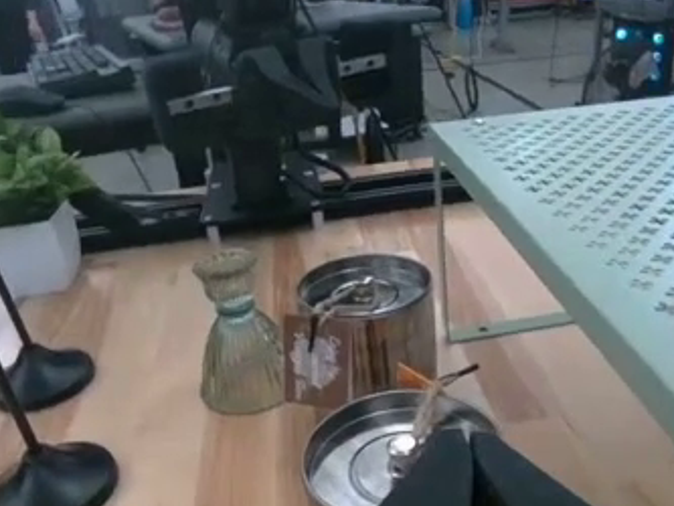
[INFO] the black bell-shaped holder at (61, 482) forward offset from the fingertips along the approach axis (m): 0.21
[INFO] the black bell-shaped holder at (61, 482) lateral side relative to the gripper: left
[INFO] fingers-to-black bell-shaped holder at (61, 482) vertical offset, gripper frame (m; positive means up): -0.14
